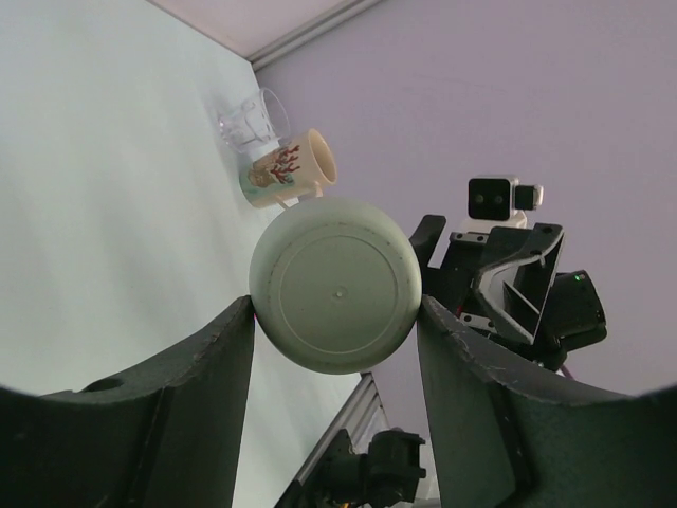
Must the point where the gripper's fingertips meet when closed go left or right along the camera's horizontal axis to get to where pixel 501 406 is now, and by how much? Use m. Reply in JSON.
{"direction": "right", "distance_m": 0.028}

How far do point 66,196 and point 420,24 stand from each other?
2.293 feet

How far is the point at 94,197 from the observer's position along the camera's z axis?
405mm

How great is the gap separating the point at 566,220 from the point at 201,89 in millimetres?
673

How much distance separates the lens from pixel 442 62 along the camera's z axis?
78.6 cm

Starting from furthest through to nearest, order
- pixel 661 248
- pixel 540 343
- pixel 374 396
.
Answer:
1. pixel 374 396
2. pixel 661 248
3. pixel 540 343

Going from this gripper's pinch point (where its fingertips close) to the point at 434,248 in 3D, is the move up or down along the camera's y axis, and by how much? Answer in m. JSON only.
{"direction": "up", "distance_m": 0.027}

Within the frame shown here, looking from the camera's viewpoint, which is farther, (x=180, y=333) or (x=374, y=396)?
(x=374, y=396)

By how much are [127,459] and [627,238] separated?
859 mm

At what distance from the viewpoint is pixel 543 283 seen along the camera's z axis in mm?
325

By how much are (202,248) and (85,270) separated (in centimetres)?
17.2

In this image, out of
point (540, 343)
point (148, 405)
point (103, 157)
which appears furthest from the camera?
point (103, 157)

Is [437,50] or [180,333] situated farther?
[437,50]

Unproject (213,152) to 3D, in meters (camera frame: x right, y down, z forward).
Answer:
(-0.197, -0.159, 0.628)

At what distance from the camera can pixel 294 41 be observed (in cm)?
85.3

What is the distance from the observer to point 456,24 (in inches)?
30.36

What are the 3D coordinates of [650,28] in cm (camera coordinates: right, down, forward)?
(51.2, -38.1, 68.2)

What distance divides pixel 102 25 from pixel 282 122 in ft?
0.92

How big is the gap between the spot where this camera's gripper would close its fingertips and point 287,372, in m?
0.50

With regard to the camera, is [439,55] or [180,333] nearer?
[180,333]

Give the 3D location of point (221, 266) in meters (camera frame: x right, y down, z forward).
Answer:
(-0.163, 0.012, 0.559)

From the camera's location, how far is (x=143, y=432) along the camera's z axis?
0.06 m

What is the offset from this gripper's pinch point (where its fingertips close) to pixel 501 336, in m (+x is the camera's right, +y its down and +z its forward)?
(0.119, 0.040, 0.151)

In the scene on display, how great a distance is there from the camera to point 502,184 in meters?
0.39

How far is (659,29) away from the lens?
67.8cm

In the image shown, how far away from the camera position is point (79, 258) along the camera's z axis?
0.37 meters

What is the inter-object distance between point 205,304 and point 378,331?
0.41 m
